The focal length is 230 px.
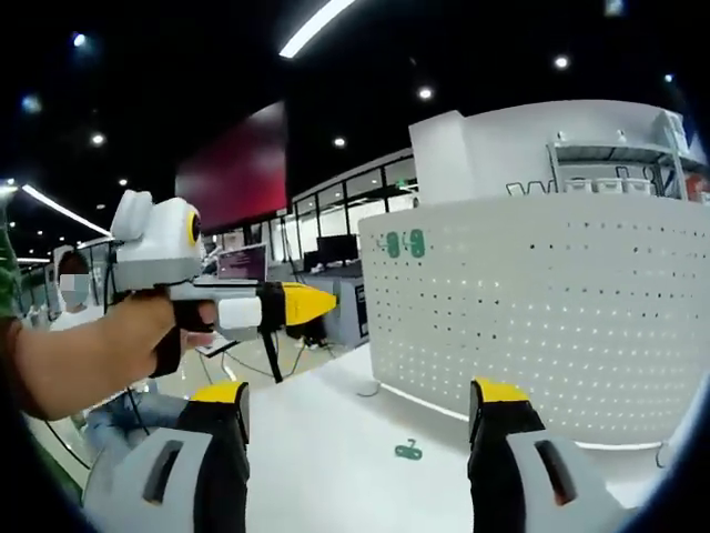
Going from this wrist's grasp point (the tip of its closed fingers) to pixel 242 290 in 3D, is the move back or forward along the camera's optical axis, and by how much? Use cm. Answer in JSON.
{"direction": "forward", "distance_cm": 2.3}

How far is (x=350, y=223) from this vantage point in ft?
15.218

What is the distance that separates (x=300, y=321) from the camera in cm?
17.1

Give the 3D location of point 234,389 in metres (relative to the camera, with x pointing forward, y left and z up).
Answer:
(0.090, 0.059, -0.054)

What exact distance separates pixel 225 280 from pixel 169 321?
7.5cm

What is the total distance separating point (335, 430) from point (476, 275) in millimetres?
357

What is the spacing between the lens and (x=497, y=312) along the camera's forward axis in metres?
0.282

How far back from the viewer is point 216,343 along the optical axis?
1.777ft

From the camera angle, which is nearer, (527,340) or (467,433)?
(527,340)

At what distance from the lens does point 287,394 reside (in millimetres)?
481

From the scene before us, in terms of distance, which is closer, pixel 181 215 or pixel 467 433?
pixel 181 215

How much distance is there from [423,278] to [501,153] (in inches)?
104.09

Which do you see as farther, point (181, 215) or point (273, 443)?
point (273, 443)

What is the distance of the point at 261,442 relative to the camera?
0.319 m

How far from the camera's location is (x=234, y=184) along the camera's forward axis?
591 millimetres

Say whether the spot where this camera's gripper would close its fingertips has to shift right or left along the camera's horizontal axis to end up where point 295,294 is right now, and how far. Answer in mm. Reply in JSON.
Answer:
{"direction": "left", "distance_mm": 58}

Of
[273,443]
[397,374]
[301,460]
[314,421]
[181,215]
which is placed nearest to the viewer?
[181,215]

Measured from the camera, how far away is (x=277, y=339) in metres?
2.778

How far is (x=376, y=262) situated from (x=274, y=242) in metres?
5.478

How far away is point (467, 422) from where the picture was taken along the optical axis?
328mm

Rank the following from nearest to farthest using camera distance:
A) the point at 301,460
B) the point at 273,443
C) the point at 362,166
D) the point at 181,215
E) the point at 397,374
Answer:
the point at 181,215, the point at 301,460, the point at 273,443, the point at 397,374, the point at 362,166

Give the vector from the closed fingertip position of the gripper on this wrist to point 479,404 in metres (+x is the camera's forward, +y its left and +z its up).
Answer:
(-0.052, -0.038, 0.002)

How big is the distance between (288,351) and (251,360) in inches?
17.39

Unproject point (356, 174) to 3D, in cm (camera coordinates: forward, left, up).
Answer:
(435.8, 5.2, 197.8)

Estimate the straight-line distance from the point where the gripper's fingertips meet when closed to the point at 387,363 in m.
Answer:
0.367

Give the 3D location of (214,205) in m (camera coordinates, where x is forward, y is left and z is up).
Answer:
(0.631, 0.468, 0.222)

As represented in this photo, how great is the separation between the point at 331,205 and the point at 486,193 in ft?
10.981
